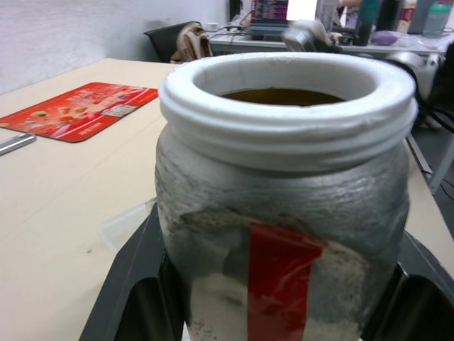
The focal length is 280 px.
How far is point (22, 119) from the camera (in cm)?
49.1
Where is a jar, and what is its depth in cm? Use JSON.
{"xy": [317, 204], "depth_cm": 5.3}
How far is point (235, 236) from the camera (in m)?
0.056
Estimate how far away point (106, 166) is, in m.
0.365
